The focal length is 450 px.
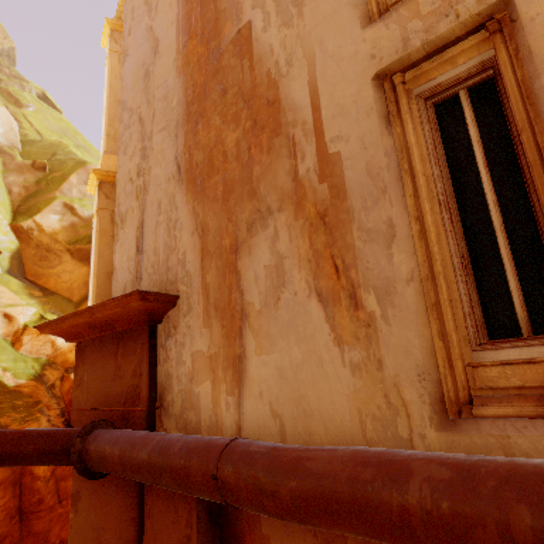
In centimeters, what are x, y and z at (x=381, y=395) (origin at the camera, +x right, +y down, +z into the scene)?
(91, 103, 411)

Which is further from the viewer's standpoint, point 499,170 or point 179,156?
point 179,156

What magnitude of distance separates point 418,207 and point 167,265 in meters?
3.73

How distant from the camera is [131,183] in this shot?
25.5 feet

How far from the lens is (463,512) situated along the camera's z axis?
243 centimetres

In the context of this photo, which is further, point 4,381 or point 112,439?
point 4,381

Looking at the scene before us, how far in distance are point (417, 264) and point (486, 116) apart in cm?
151

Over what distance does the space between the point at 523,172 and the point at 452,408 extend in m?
1.98

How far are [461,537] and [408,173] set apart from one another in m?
2.91

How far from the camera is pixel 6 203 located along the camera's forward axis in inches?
825

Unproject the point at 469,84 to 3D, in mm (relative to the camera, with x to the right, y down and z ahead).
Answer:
(1823, -1773, 4332)

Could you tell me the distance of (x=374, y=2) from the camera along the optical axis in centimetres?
482

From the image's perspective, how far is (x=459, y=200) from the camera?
14.2ft

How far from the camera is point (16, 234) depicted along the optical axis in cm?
2022

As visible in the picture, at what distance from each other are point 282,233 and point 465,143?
1992mm

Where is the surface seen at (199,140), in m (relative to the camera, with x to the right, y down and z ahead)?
(-1.10, -1.96, 6.51)

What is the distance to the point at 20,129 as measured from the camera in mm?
30530

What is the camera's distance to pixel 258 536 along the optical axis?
4.72 m

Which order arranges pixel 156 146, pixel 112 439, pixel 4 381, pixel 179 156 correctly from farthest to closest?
pixel 4 381
pixel 156 146
pixel 179 156
pixel 112 439

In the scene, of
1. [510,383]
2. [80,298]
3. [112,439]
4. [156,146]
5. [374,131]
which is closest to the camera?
[510,383]

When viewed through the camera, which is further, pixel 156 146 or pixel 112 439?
pixel 156 146

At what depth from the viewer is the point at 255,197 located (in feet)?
18.1

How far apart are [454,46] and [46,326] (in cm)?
732
